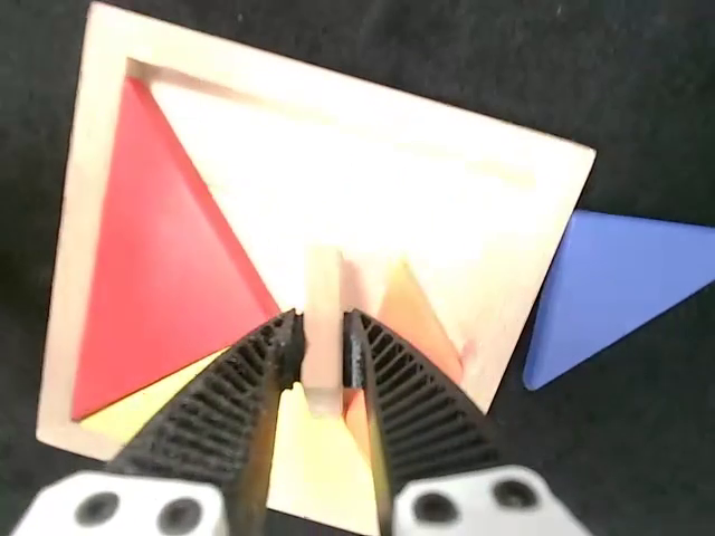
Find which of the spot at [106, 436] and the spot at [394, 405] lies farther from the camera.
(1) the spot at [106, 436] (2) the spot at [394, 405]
(1)
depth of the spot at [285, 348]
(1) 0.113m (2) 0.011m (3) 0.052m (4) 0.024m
(1)
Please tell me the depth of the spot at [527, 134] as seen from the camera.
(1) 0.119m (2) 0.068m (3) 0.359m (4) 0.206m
(1)
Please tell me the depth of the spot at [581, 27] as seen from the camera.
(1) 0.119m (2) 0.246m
(1)
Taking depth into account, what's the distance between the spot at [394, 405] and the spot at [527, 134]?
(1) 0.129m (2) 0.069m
(2)
